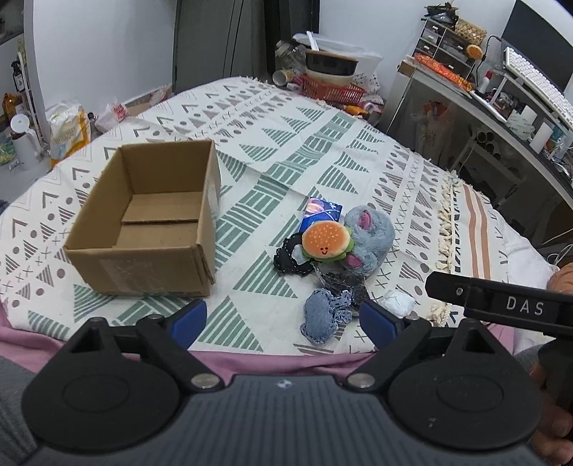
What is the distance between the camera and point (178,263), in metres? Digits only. 0.234
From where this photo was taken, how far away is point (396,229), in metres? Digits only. 0.441
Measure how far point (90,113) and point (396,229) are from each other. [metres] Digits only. 1.551
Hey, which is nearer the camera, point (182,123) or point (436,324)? point (436,324)
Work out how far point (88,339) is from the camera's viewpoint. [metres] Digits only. 0.071
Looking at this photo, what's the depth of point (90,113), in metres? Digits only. 1.054
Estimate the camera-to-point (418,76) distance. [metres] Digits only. 0.532
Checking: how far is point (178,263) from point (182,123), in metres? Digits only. 0.432
